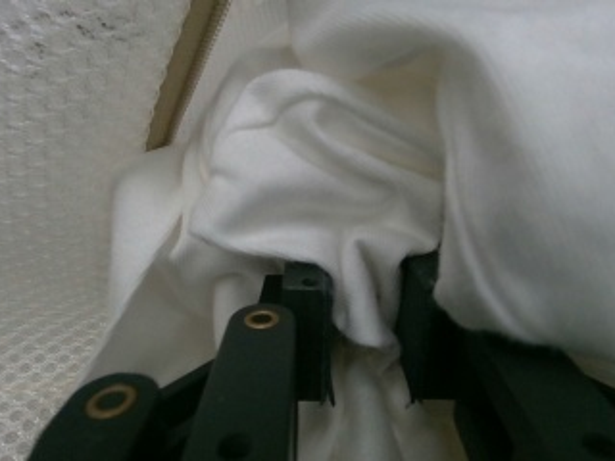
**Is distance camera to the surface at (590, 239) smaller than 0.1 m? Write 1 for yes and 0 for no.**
1

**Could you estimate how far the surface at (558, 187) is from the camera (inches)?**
about 2.4 in

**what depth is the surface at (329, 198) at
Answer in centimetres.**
about 8.8 cm

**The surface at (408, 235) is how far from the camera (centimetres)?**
about 8.5 cm

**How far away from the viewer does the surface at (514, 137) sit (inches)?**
about 2.4 in

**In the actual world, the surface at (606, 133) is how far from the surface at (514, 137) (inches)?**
about 0.5 in

